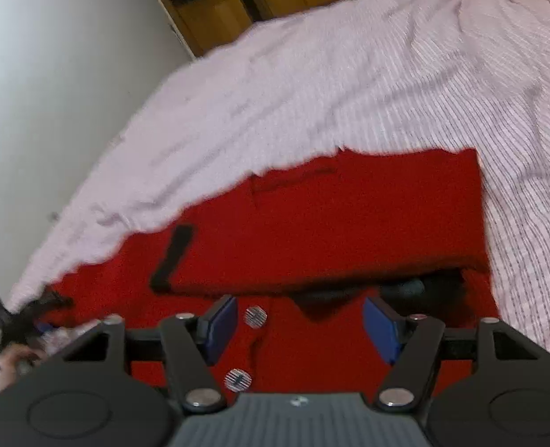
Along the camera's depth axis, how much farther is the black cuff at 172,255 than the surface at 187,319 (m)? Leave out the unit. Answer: 0.341
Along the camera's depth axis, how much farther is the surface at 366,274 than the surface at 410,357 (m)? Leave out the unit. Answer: 0.204
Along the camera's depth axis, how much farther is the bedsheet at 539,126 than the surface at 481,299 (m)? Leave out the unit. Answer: 0.084
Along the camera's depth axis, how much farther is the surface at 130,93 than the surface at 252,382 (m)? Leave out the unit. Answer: 2.175
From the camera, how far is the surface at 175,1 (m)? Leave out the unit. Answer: 2.581
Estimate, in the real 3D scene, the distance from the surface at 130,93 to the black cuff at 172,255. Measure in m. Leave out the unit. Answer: 2.540
